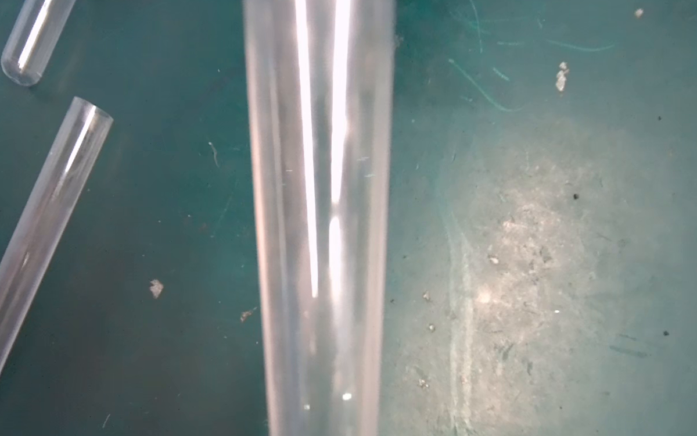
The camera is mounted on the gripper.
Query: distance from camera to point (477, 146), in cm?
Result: Point (477, 146) sits about 17.0 centimetres away.
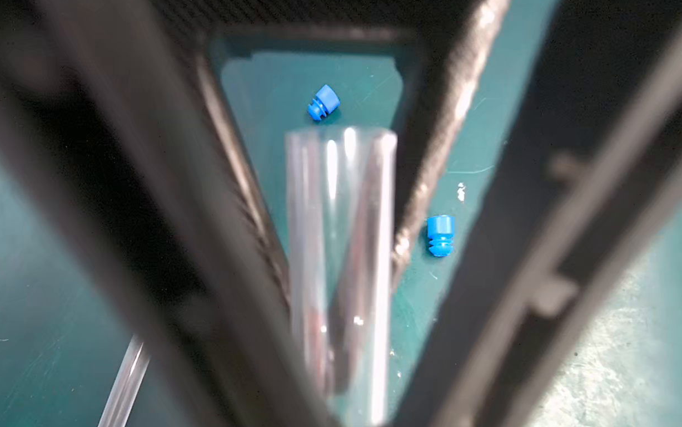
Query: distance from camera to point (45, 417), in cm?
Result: Point (45, 417) sits about 22.1 centimetres away.
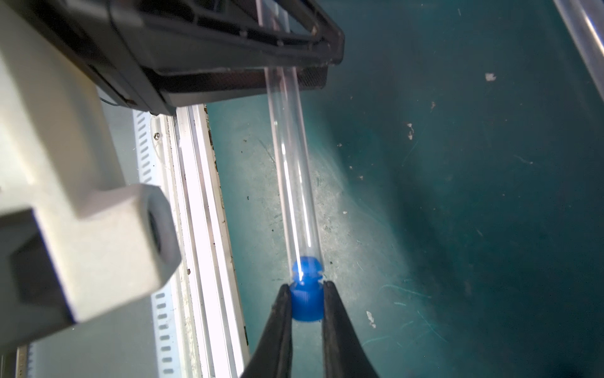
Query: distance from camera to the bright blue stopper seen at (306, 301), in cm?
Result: The bright blue stopper seen at (306, 301) sits about 8.6 centimetres away.
